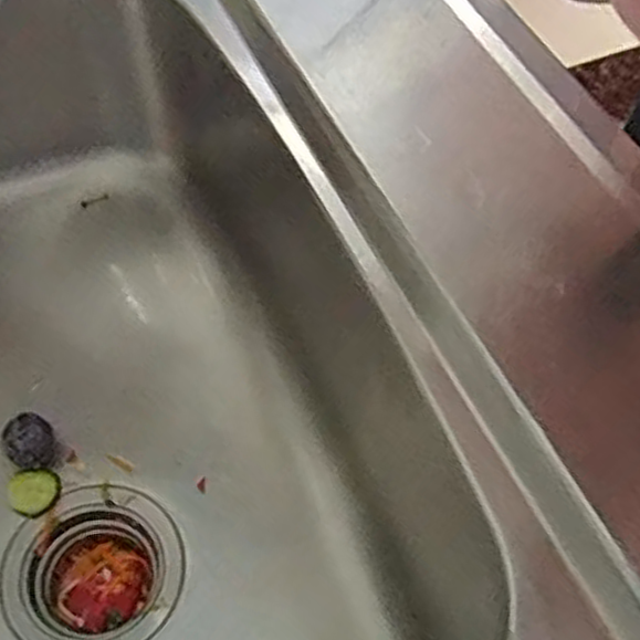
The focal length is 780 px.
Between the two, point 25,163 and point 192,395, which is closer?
point 192,395

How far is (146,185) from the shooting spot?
628 millimetres

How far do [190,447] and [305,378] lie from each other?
0.310 ft

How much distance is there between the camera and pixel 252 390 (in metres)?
0.556

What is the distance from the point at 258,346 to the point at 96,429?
130 mm

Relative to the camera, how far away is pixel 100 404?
55.1 cm

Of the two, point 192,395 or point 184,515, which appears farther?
point 192,395

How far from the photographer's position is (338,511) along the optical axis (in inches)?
19.47

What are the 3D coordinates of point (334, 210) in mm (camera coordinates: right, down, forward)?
(7, -56, 412)

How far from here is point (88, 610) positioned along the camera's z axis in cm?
49.9

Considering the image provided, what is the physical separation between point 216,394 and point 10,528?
0.535ft

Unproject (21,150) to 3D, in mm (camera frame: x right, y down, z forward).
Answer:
(-231, -129, 609)

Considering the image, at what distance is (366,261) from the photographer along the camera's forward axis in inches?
15.62

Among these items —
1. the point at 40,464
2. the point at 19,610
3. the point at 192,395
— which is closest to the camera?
the point at 19,610

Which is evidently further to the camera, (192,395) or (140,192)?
(140,192)

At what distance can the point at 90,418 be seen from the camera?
1.780 ft

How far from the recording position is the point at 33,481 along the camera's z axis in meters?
0.499

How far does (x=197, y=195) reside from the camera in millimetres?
617

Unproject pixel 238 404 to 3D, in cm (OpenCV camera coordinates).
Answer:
(-5.8, 6.0, 54.8)

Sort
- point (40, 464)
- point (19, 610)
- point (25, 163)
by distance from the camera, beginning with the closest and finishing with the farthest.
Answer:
point (19, 610)
point (40, 464)
point (25, 163)

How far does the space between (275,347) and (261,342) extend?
12mm

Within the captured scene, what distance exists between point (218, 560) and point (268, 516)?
0.139 ft
